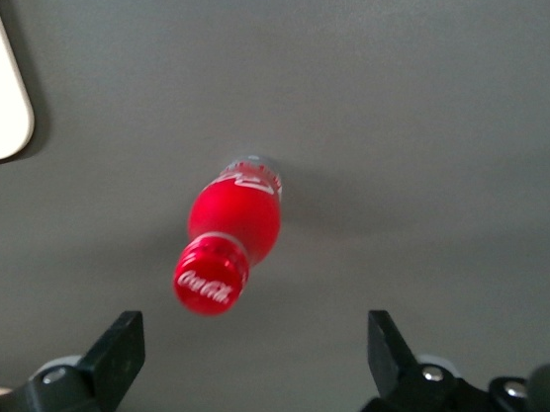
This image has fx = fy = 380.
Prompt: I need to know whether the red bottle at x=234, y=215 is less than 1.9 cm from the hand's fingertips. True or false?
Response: false

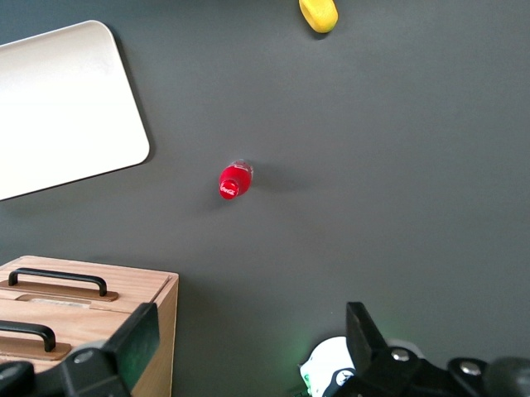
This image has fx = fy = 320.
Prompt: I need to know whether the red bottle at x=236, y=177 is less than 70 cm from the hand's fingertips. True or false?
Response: true

